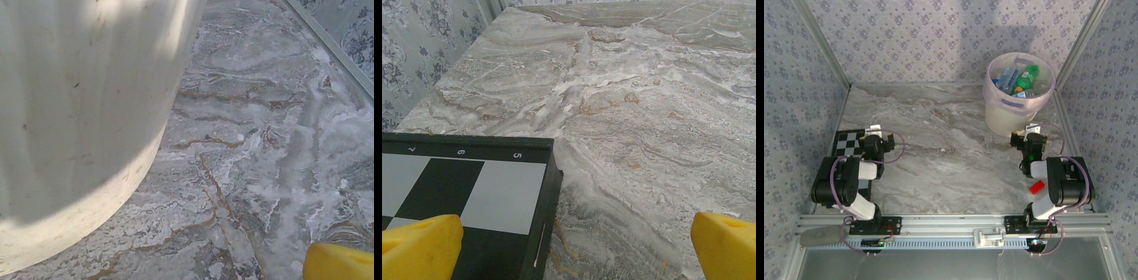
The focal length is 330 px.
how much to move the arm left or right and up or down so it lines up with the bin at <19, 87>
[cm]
It needs 2.4 cm left and 5.3 cm up.

